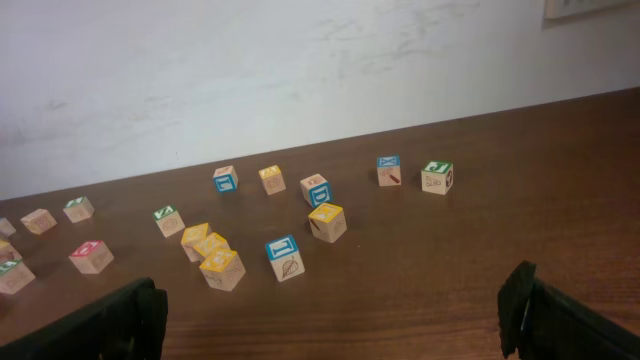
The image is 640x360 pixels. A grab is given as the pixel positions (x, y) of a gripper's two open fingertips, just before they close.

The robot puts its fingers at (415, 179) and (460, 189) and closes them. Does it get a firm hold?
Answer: Yes

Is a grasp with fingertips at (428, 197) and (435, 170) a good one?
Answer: Yes

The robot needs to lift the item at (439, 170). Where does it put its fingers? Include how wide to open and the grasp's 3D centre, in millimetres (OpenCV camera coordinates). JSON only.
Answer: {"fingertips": [[419, 179], [458, 187]], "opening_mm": 52, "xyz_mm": [156, 5, 419]}

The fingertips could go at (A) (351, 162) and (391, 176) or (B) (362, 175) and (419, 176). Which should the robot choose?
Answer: B

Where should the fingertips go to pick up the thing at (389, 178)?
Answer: [[371, 177], [408, 175]]

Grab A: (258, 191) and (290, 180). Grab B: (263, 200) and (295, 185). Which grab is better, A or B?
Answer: A

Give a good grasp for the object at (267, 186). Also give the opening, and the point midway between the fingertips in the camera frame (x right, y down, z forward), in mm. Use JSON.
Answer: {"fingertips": [[258, 189], [289, 178]], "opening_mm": 51, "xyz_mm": [-68, 8, 511]}

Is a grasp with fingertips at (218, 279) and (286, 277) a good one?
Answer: No

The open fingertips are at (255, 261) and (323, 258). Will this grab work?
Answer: Yes

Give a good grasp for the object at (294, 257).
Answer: [[264, 273], [309, 253]]

